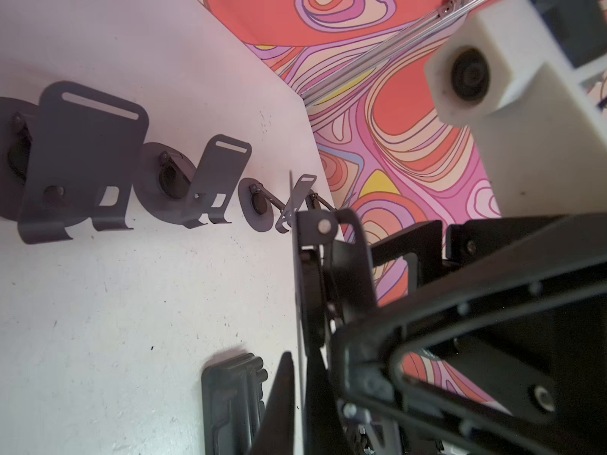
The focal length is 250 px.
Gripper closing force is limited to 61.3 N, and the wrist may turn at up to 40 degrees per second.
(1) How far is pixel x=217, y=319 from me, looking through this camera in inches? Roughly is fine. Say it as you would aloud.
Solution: Eleven inches.
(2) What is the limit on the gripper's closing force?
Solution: 61.3 N
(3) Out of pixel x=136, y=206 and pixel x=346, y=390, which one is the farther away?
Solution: Pixel x=136, y=206.
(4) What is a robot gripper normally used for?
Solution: Grasping and moving objects
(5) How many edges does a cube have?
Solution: 12 edges
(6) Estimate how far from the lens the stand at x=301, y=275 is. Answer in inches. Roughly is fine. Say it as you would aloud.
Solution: Three inches.
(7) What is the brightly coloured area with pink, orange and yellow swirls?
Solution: It is a decorative surface covered in a psychedelic swirl pattern.
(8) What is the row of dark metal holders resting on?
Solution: The holders are resting on a white, slightly speckled surface.
